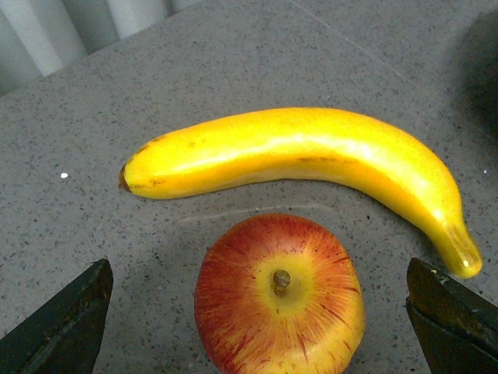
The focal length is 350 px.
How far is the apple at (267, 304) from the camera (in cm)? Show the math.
Real span ≈ 6.1 cm
Opposite edges: (194, 304), (363, 304)
Span in pixels = 363 - 194 = 169 px
Distance = focal length × real span / span in pixels = 350 × 6.1 / 169 = 12.6 cm
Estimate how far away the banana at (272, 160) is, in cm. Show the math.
Real span ≈ 15.9 cm
Opposite edges: (167, 133), (461, 208)
Span in pixels = √((461 - 167)² + (208 - 133)²) = 303 px
Distance = focal length × real span / span in pixels = 350 × 15.9 / 303 = 18.4 cm
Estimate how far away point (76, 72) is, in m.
0.284
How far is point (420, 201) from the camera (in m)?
0.178
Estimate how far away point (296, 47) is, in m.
0.283
